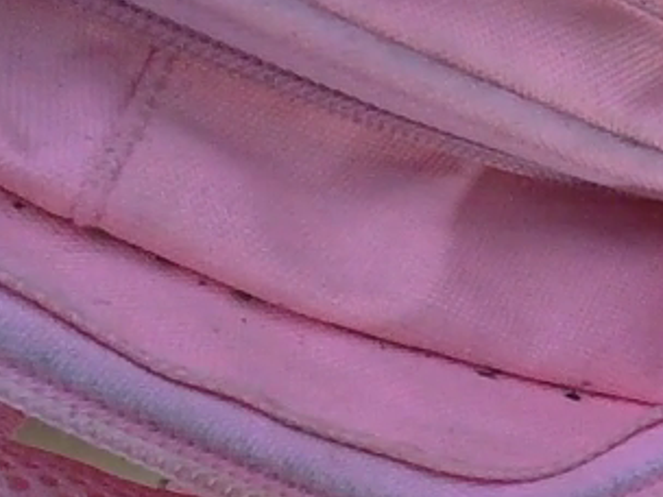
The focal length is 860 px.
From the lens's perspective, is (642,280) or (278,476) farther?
(642,280)

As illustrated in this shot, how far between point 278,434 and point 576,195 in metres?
0.05

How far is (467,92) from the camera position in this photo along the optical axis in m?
0.10

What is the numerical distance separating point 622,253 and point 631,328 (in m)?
0.01

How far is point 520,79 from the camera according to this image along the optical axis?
100 millimetres

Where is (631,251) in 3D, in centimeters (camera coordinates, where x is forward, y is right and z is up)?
(11.4, 4.1, 0.0)

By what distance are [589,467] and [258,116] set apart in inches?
2.15

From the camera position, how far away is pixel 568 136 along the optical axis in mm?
102

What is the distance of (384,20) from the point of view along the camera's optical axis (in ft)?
0.32

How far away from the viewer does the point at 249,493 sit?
0.290 feet

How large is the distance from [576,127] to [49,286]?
2.45 inches

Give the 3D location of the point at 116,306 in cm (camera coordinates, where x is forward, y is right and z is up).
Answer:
(9.2, -2.2, -0.6)

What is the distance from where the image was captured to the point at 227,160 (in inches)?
3.94

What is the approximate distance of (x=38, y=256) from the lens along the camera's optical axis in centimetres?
9.3

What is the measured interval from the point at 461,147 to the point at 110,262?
0.144 ft

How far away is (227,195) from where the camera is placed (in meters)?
0.10

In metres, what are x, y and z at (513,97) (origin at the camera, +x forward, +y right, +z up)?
(0.101, 0.022, 0.018)

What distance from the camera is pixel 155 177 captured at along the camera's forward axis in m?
0.10

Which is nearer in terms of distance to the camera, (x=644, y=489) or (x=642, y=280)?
(x=644, y=489)

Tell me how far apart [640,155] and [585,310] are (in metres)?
0.02
